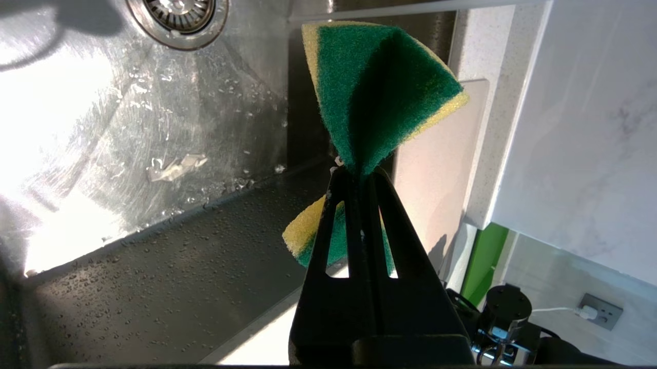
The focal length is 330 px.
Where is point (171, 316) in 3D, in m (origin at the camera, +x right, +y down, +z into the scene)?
(-0.154, 0.121, 0.321)

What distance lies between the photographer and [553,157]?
54.0 centimetres

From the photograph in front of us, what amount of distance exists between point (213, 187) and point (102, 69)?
18.7 cm

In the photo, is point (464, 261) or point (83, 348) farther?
point (464, 261)

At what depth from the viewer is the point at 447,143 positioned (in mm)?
470

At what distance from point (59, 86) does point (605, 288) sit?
1234 mm

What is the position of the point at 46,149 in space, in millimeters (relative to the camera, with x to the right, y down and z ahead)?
(-275, -41, 321)

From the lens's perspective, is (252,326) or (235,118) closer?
(252,326)

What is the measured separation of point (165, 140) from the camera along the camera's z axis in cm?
39.9

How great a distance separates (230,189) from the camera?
48.4 centimetres

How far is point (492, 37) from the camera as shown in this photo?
0.463 m

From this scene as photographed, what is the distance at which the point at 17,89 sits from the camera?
0.970ft

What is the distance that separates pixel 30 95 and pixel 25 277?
18.2cm

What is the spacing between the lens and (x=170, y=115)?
1.295 ft

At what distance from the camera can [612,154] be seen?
489mm

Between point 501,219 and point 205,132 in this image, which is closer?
point 205,132

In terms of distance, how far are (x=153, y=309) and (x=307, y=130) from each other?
0.345 m
